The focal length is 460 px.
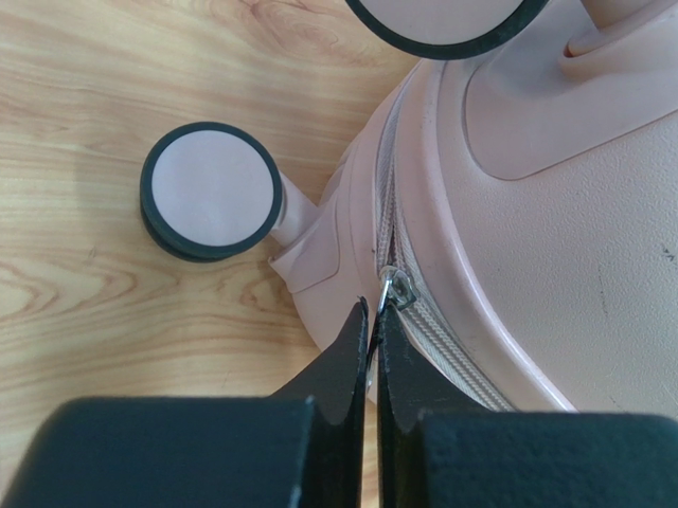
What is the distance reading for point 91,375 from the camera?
0.626 feet

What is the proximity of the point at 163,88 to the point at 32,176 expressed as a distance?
0.246 feet

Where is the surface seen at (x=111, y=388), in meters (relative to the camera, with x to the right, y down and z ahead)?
(-0.093, 0.055, 0.194)

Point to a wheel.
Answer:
(211, 191)

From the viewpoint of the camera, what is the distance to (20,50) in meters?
0.206

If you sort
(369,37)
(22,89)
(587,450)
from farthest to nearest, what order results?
(369,37) → (22,89) → (587,450)

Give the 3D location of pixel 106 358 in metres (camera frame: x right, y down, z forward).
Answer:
(-0.095, 0.043, 0.195)

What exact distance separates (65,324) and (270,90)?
164 millimetres

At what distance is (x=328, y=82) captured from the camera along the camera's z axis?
0.298 m

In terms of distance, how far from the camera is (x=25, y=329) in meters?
0.183

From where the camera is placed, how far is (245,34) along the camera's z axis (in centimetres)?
27.1

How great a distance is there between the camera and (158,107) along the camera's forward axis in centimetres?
23.3

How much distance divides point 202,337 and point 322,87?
0.564 feet

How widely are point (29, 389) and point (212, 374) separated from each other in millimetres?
69

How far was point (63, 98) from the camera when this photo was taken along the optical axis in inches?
8.27

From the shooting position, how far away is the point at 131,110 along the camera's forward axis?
225 mm

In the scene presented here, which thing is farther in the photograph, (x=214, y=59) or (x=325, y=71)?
(x=325, y=71)

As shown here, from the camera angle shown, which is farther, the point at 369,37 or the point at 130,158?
the point at 369,37
